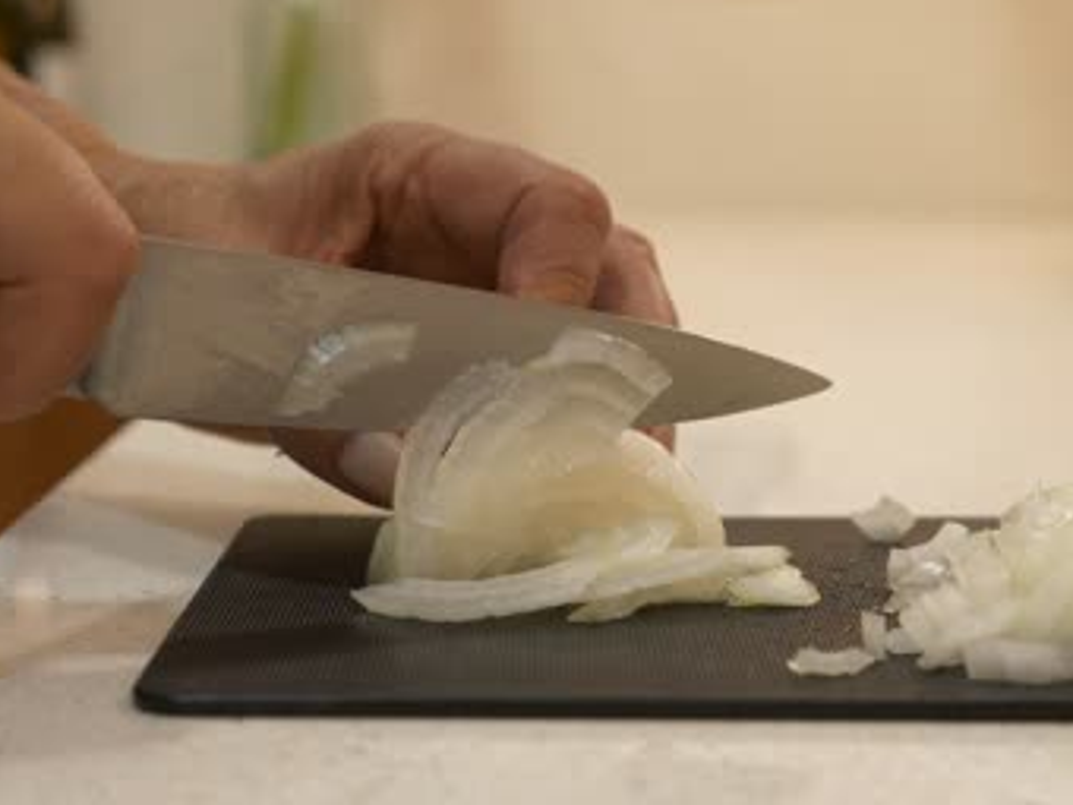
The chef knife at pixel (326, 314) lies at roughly 0.977 m from the camera.
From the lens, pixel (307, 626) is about 0.937 m away.
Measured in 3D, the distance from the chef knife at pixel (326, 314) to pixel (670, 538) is 0.112 m.
